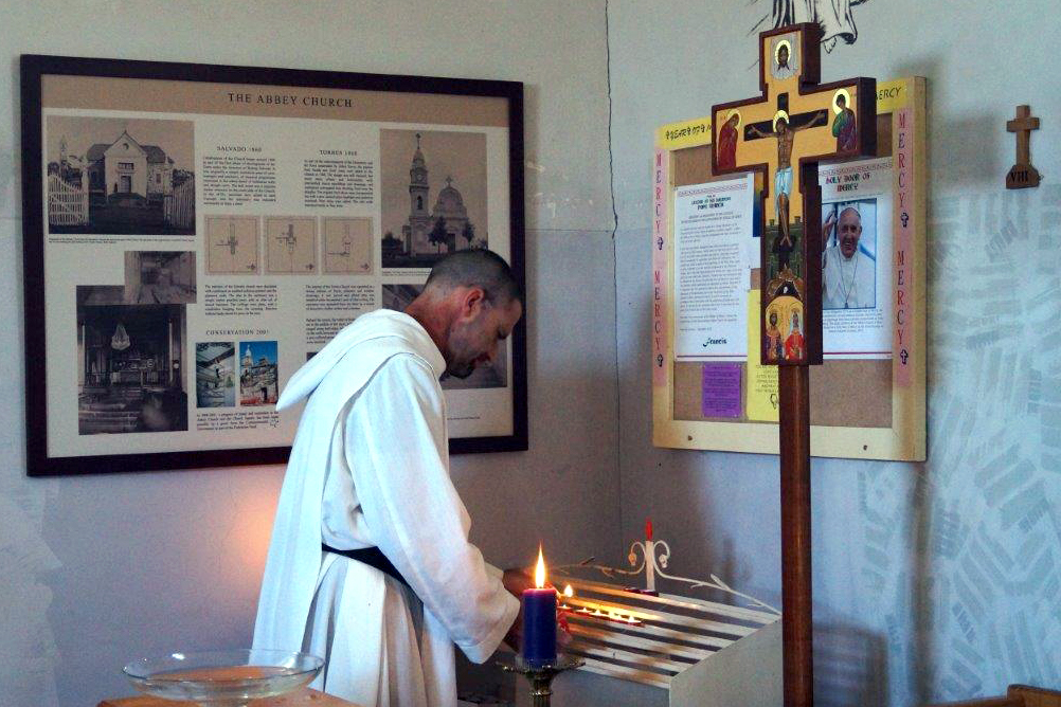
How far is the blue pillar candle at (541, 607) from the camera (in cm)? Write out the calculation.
Edges: (541, 547), (540, 667)
Physical size ≈ 21.2 cm
Size in the image = √((541 − 540)² + (667 − 547)²) = 120 px
Focal length ≈ 1230 px
Depth = focal length × physical size / size in the image = 1230 × 21.2 / 120 = 217.3 cm
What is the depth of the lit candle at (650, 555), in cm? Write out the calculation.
Edges: (647, 519), (651, 592)
Physical size ≈ 18.2 cm
Size in the image = √((651 − 647)² + (592 − 519)²) = 73 px
Depth = focal length × physical size / size in the image = 1230 × 18.2 / 73 = 306.7 cm
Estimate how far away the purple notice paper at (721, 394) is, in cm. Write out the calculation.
Edges: (721, 361), (721, 419)
Physical size ≈ 15.7 cm
Size in the image = 419 − 361 = 58 px
Depth = focal length × physical size / size in the image = 1230 × 15.7 / 58 = 332.9 cm
